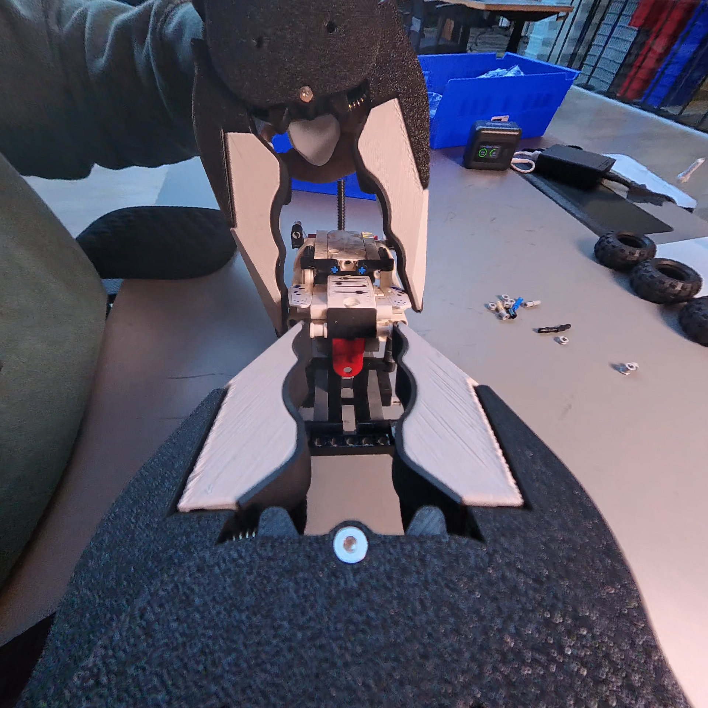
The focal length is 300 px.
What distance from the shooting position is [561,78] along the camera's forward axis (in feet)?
1.82

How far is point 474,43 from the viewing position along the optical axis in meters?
3.33

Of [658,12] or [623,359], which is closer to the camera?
[623,359]

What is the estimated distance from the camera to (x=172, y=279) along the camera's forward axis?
319 millimetres

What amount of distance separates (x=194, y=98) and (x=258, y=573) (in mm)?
180

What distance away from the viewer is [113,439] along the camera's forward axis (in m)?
0.21

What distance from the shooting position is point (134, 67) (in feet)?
0.71

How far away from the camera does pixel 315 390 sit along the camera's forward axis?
6.78 inches

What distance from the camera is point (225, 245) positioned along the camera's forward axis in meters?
0.34

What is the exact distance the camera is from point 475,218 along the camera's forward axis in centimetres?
41.3

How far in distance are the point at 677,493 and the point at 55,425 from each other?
15.93 inches

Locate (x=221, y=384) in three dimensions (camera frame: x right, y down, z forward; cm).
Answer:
(-10.7, 2.5, 24.1)

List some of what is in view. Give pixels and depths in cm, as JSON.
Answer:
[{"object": "tyres", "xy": [665, 279], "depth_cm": 29.3}]

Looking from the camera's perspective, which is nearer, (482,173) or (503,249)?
(503,249)

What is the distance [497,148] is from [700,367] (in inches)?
16.63

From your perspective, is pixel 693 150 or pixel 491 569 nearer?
pixel 491 569

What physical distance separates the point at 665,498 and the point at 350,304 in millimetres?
240

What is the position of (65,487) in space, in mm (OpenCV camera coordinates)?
(-186, 86, 192)
